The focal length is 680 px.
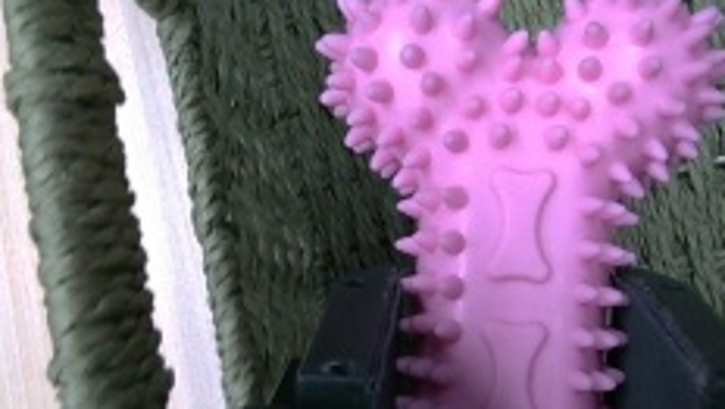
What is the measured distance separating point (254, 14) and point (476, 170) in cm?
14.5

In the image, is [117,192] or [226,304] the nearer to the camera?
[117,192]

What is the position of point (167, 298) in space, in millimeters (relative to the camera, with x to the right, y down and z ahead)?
(-59, 29, 214)

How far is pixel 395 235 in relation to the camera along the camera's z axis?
19.5 centimetres

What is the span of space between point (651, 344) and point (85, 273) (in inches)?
2.71

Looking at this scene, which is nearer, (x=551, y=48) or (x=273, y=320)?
(x=551, y=48)

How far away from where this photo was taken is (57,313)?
85mm

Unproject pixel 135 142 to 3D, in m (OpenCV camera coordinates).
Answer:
(-0.070, -0.019, 0.225)

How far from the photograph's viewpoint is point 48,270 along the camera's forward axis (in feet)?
0.28

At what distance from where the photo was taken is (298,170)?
0.671 feet

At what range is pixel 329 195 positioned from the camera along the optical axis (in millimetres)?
203

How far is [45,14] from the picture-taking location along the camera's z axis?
95 millimetres

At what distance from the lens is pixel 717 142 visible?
0.18m

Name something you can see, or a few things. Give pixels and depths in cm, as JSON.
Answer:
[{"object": "pink spiked bone toy", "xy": [520, 251], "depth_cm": 7.8}]

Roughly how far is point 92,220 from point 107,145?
1.3 centimetres

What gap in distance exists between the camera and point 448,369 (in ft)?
0.26

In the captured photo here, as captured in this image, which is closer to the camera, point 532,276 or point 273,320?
point 532,276

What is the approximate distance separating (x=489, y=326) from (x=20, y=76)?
0.07m
